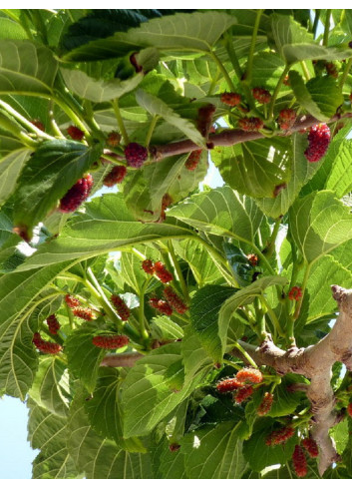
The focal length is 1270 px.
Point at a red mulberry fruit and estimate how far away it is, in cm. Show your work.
Pixel: (76, 195)
Endpoints: (62, 212), (91, 175)
Apparent size = √((91 - 62)² + (212 - 175)²) = 47 px
True size ≈ 2.6 cm
Distance = focal length · true size / apparent size = 1270 · 2.6 / 47 = 70.3 cm
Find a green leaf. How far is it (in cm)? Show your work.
Pixel: (161, 37)
Endpoints: (65, 57), (234, 23)
Apparent size = √((234 - 65)² + (57 - 23)²) = 172 px
True size ≈ 9.0 cm
Distance = focal length · true size / apparent size = 1270 · 9.0 / 172 = 66.5 cm
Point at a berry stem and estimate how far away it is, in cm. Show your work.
Pixel: (120, 121)
Endpoints: (114, 100), (127, 144)
Apparent size = √((127 - 114)² + (144 - 100)²) = 46 px
True size ≈ 2.6 cm
Distance = focal length · true size / apparent size = 1270 · 2.6 / 46 = 71.8 cm
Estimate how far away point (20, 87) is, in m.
0.707
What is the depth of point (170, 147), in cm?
73.1
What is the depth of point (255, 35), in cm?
71.2
